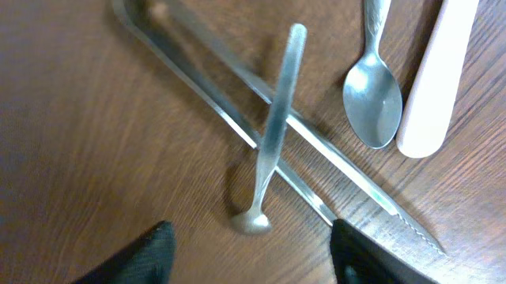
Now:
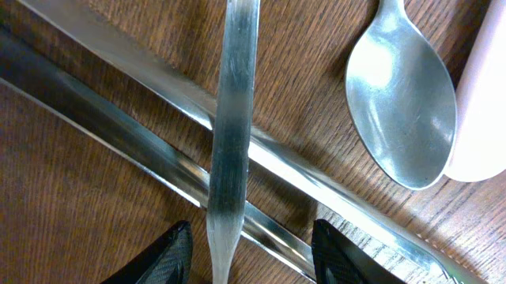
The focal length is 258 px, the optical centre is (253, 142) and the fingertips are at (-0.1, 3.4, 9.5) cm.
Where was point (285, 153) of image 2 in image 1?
[308, 126]
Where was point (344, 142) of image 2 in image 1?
[341, 125]
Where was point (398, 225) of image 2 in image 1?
[374, 184]
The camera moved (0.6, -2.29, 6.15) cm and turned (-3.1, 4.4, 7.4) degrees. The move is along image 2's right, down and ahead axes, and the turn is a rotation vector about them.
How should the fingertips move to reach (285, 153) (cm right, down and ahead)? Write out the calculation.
In image 1: (308, 126)
Lens distortion: small
Without the rotation = (308, 126) rotated by (3.1, -4.4, -7.4) degrees = (284, 107)
Disparity in y = 107 - 153 = -46 px
Pixels from centre = 107 - 142 = -35 px
Depth = (focal length · move down - pixels from centre · move ahead) / disparity = (258 · (-2.29) - (-35) · 6.15) / (-46) = (-590.82 - (-215.25)) / (-46) = -375.57 / (-46) = 8.2 cm
Right of the camera = (x - centre x) · depth / focal length = (285 - 253) · 8.2 / 258 = 1.0 cm
Down from the camera = (y - centre y) · depth / focal length = (153 - 142) · 8.2 / 258 = 0.3 cm
From the fingertips = (right, down, depth) - fingertips = (1.0, 0.3, 8.2) - (-0.1, 3.4, 9.5) = (1.1, -3.1, -1.3) cm
Is that point where the fingertips would close? no
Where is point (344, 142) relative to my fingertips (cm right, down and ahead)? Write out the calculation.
In image 1: (341, 125)
Lens distortion: small
Without the rotation = (341, 125) rotated by (3.1, -4.4, -7.4) degrees = (316, 102)
Disparity in y = 102 - 142 = -40 px
Pixels from centre = 102 - 142 = -40 px
Depth = (focal length · move down - pixels from centre · move ahead) / disparity = (258 · (-2.29) - (-40) · 6.15) / (-40) = (-590.82 - (-246)) / (-40) = -344.82 / (-40) = 8.6 cm
Right of the camera = (x - centre x) · depth / focal length = (344 - 253) · 8.6 / 258 = 3.0 cm
Down from the camera = (y - centre y) · depth / focal length = (142 - 142) · 8.6 / 258 = 0.0 cm
From the fingertips = (right, down, depth) - fingertips = (3.0, 0.0, 8.6) - (-0.1, 3.4, 9.5) = (3.1, -3.4, -0.9) cm
Is that point where the fingertips would close? no
